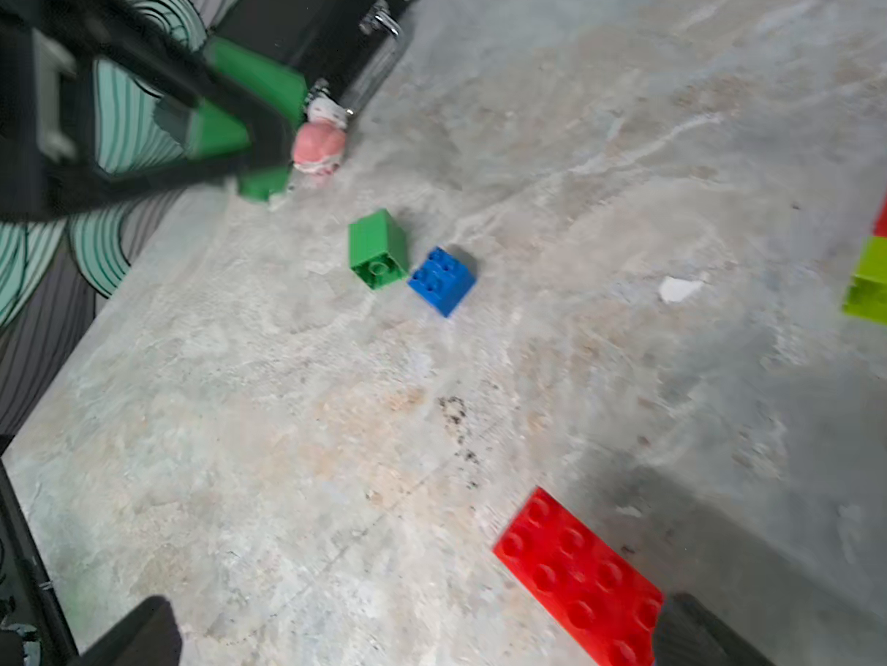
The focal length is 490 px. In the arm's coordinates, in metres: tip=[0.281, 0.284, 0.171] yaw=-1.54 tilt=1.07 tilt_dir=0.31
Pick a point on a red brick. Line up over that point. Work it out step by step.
Red brick: at (576, 580)
Going straight down, the gripper lands at: (576, 647)
Error right in the image ≈ 0.014 m
Error up in the image ≈ 0.019 m
Image right, in the arm's axes = (cos(yaw), sin(yaw)) = (cos(-1.54), sin(-1.54)) = (0.031, -1.000)
Image up, in the arm's axes = (-sin(yaw), cos(yaw)) = (1.000, 0.031)
Move = error right × image right + error up × image up = 0.014 × (0.031, -1.000) + 0.019 × (1.000, 0.031) = (0.019, -0.013) m
Goal = tip + move = (0.281, 0.284) + (0.019, -0.013) = (0.300, 0.271) m
Length of the move = √(0.019² + (-0.013)²) = 0.023 m
Lined up to begin with (within 0.02 m)? 0.023 ≥ 0.02, so no
